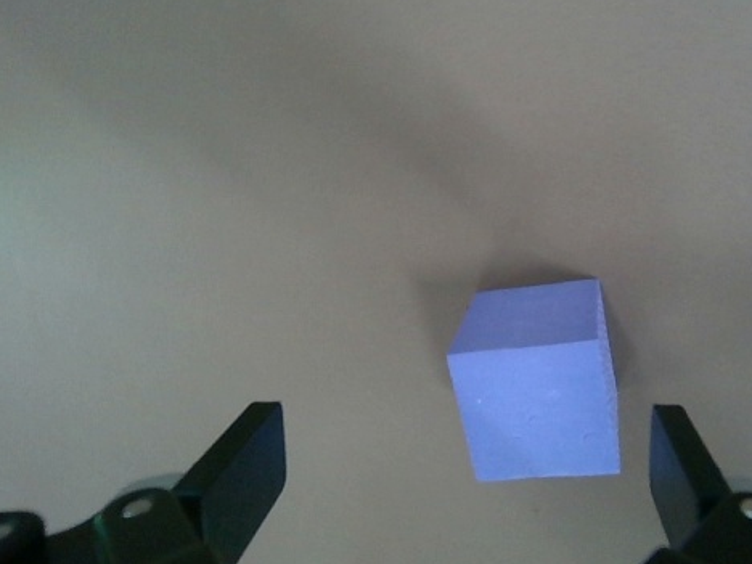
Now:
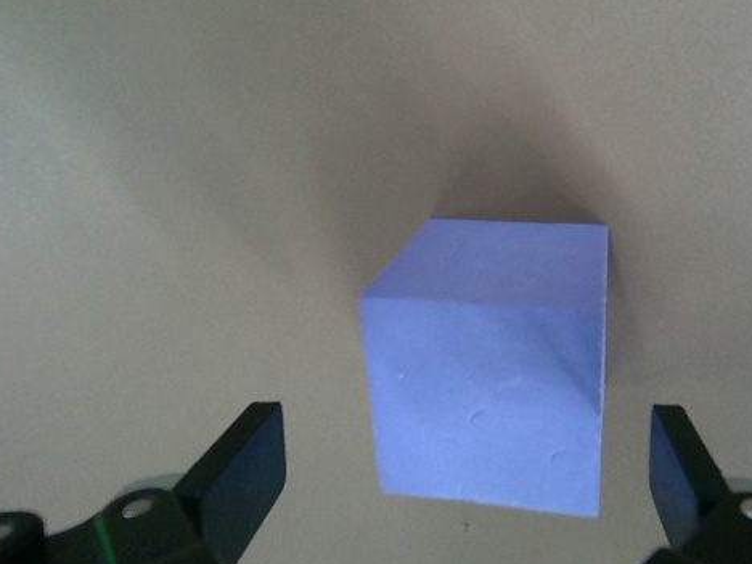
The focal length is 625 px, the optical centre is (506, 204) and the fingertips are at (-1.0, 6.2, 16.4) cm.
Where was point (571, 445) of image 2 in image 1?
[595, 428]
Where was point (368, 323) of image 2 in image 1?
[455, 370]
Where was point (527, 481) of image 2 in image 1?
[571, 457]
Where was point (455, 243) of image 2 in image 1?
[497, 308]
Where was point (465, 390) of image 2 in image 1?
[522, 403]
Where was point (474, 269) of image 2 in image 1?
[514, 324]
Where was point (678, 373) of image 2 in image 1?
[671, 373]
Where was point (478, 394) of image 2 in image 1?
[530, 405]
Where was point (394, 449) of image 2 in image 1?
[482, 450]
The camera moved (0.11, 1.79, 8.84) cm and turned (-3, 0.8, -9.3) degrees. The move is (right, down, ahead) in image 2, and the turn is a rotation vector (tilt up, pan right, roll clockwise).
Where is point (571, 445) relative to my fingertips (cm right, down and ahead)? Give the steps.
In image 1: (595, 428)
Lens distortion: small
Corrected for the turn = (595, 428) rotated by (3, -0.8, 9.3) degrees = (551, 402)
Shift in y = 402 - 445 = -43 px
Pixels from centre = 402 - 204 = 198 px
Depth = (focal length * move down - pixels from centre * move ahead) / shift = (625 * 1.79 - 198 * 8.84) / (-43) = (1118.75 - 1750.32) / (-43) = -631.57 / (-43) = 14.7 cm
Right of the camera = (x - centre x) * depth / focal length = (571 - 506) * 14.7 / 625 = 1.5 cm
Down from the camera = (y - centre y) * depth / focal length = (445 - 204) * 14.7 / 625 = 5.7 cm
From the fingertips = (right, down, depth) - fingertips = (1.5, 5.7, 14.7) - (-1.0, 6.2, 16.4) = (2.5, -0.5, -1.7) cm
Between the fingers? maybe
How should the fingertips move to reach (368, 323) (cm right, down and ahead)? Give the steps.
In image 1: (455, 370)
Lens distortion: small
Corrected for the turn = (455, 370) rotated by (3, -0.8, 9.3) degrees = (424, 325)
Shift in x = 424 - 368 = 56 px
Pixels from centre = 424 - 506 = -82 px
Depth = (focal length * move right - pixels from centre * move ahead) / shift = (625 * 0.11 - (-82) * 8.84) / 56 = (68.75 - (-724.88)) / 56 = 793.63 / 56 = 14.2 cm
Right of the camera = (x - centre x) * depth / focal length = (368 - 506) * 14.2 / 625 = -3.1 cm
Down from the camera = (y - centre y) * depth / focal length = (323 - 204) * 14.2 / 625 = 2.7 cm
From the fingertips = (right, down, depth) - fingertips = (-3.1, 2.7, 14.2) - (-1.0, 6.2, 16.4) = (-2.1, -3.5, -2.2) cm
Between the fingers? no
